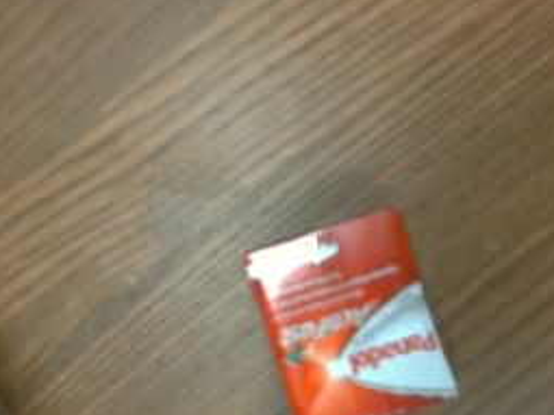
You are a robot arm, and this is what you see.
Please tell me the depth of the surface at (494, 101) as seen from the camera. Give it in meters. Just the number. 0.328
please estimate depth for the surface at (420, 33)
Give it in meters. Just the number. 0.330
Give me the range from the camera to the surface at (242, 222). Give it in meters. Just the number. 0.334
What is the depth value of the surface at (92, 94), in meters? Just the number. 0.339
